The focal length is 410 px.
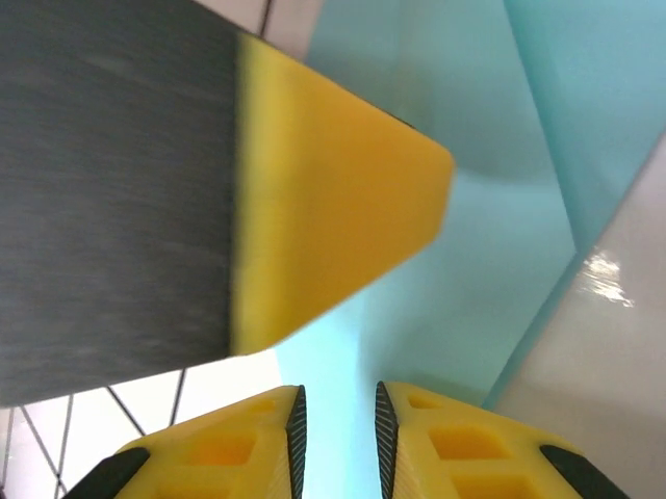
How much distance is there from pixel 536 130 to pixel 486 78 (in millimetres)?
17

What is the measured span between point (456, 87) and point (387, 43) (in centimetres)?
2.4

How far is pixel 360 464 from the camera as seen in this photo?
11.7cm

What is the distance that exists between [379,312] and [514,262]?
0.038 metres

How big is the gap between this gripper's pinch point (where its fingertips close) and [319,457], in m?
0.044

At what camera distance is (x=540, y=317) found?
0.087 metres

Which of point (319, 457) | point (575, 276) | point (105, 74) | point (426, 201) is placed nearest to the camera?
point (105, 74)

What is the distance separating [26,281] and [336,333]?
0.286 ft

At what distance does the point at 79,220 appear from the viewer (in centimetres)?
4.2

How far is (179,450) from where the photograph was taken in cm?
6.4

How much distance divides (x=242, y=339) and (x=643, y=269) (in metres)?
0.074

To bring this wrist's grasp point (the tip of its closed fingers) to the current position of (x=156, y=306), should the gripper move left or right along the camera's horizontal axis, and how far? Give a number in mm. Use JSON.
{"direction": "left", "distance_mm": 22}

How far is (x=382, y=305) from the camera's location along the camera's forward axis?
111mm

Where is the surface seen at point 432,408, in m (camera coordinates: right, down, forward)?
(0.019, 0.029, 0.078)

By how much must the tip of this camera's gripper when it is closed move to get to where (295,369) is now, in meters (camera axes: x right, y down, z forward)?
(-0.014, 0.003, 0.039)

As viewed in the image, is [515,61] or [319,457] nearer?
[515,61]

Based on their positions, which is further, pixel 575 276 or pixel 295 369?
pixel 295 369

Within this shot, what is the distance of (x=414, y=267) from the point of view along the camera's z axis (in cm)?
10.5

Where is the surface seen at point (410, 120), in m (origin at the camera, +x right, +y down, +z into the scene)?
(0.020, -0.034, 0.105)

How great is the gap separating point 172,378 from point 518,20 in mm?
176

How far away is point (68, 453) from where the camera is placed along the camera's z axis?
25.6 cm

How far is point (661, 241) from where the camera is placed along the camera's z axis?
0.074 meters

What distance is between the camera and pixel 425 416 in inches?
2.86

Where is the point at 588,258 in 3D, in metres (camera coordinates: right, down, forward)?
(0.051, 0.001, 0.081)

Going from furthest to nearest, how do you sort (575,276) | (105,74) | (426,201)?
(575,276) → (426,201) → (105,74)

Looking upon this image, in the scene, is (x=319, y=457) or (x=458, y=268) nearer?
(x=458, y=268)

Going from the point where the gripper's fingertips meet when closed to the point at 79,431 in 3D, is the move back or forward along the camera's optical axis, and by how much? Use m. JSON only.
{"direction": "forward", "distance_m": 0.150}
